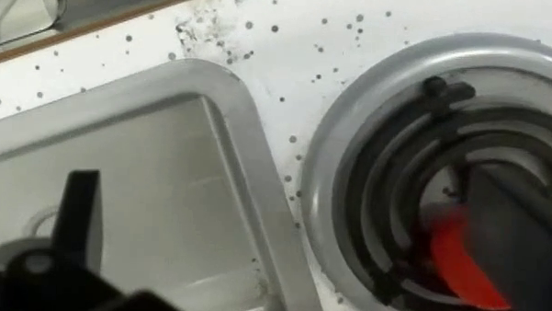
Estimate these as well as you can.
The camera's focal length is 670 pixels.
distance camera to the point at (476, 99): 28.8 cm
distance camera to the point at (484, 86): 28.7 cm
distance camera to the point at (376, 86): 28.3 cm
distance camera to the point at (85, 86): 27.9 cm
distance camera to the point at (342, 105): 28.7 cm
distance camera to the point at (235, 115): 28.3 cm
